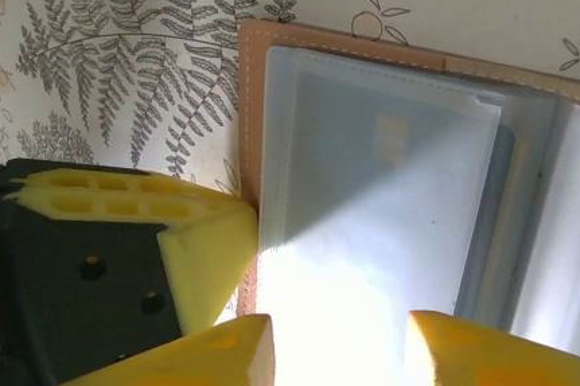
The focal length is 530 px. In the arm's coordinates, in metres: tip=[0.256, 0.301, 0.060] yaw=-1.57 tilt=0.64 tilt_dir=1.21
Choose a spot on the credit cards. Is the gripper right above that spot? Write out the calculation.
Credit cards: at (388, 153)
Going straight down, the gripper lands at: (432, 256)
Offset right in the picture ≈ -0.012 m
Offset up in the picture ≈ 0.024 m
Picture right, in the arm's axes = (cos(yaw), sin(yaw)) = (cos(-1.57), sin(-1.57)) = (0.001, -1.000)
Picture up, in the arm's axes = (-sin(yaw), cos(yaw)) = (1.000, 0.001)
Move = offset right · picture right + offset up · picture up = -0.012 · (0.001, -1.000) + 0.024 · (1.000, 0.001) = (0.024, 0.012) m
New position = tip + move = (0.256, 0.301) + (0.024, 0.012) = (0.280, 0.313) m
Distance to move = √(0.024² + 0.012²) = 0.027 m
Lined up (within 0.02 m)? 0.027 ≥ 0.02, so no
